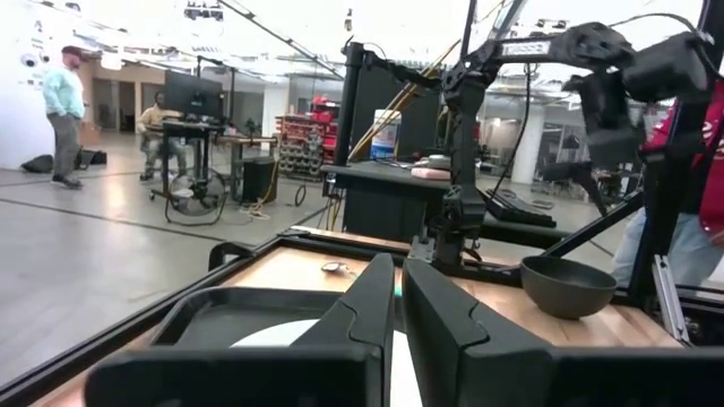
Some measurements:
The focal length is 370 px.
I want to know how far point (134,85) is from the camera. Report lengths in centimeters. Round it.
485 centimeters.
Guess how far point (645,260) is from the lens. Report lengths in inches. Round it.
Around 26 inches.
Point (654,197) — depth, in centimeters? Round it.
Estimated at 63 centimeters.
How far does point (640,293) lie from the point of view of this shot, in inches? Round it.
About 26 inches from the camera.
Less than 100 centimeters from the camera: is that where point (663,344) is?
Yes
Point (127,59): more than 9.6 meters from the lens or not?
No
